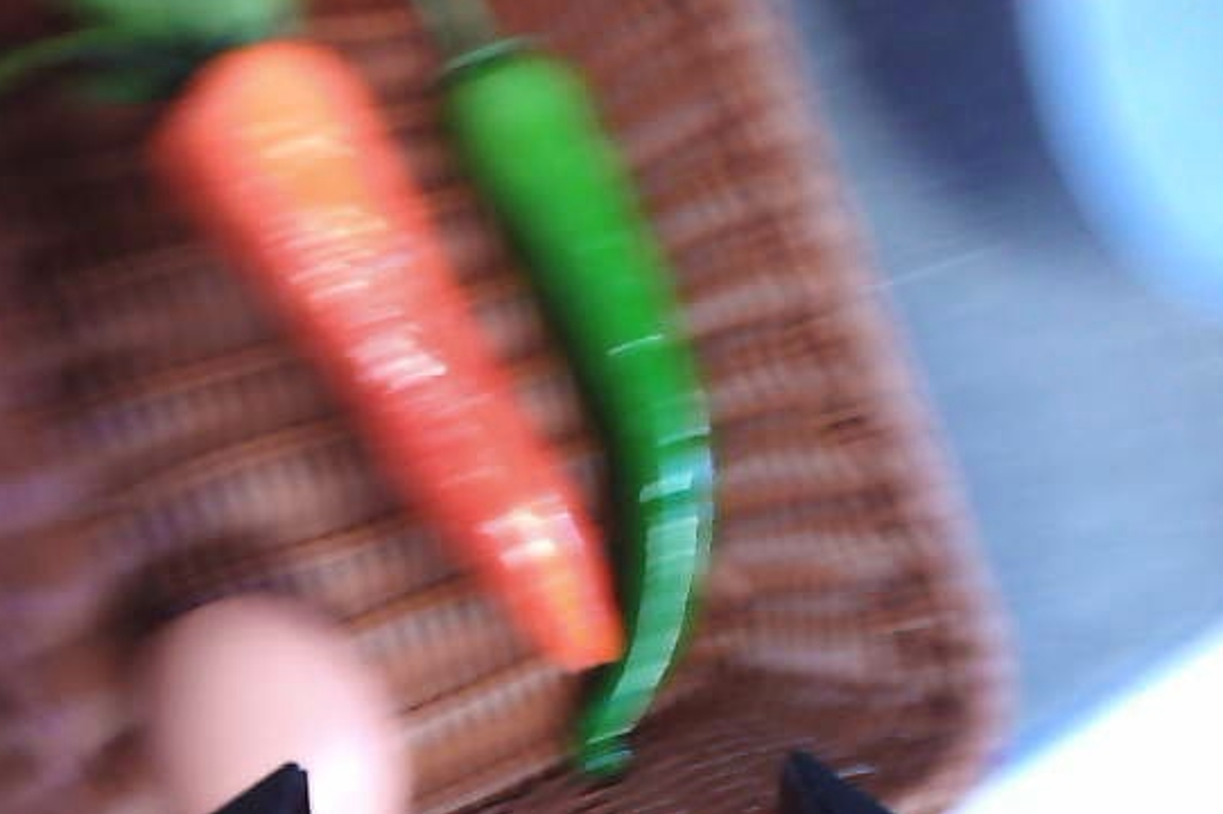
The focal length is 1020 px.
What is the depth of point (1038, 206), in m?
0.336
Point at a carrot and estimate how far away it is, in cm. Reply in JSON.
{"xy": [272, 143], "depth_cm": 18.9}
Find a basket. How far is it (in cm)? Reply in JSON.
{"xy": [75, 442], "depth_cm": 21.1}
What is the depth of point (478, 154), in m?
0.226
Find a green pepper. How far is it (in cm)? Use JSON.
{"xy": [539, 154], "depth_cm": 22.1}
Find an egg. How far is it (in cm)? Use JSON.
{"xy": [252, 686], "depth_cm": 19.0}
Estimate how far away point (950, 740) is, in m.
0.226
